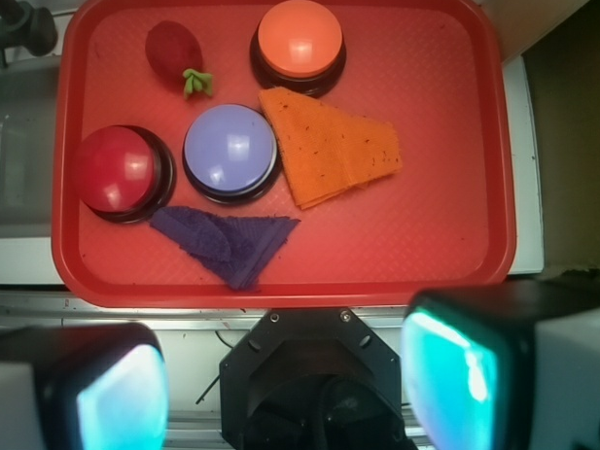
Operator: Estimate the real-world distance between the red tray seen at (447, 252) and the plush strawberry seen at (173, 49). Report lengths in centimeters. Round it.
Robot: It's about 33 centimeters.
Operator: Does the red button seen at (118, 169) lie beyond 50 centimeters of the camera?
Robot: no
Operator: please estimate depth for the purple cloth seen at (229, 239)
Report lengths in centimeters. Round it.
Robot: Somewhere near 30 centimeters.
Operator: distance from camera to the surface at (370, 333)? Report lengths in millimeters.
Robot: Estimated at 295 millimeters.
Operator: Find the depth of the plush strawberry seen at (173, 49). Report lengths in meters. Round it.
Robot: 0.28 meters, roughly.
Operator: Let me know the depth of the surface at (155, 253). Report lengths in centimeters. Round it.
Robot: It's about 30 centimeters away.
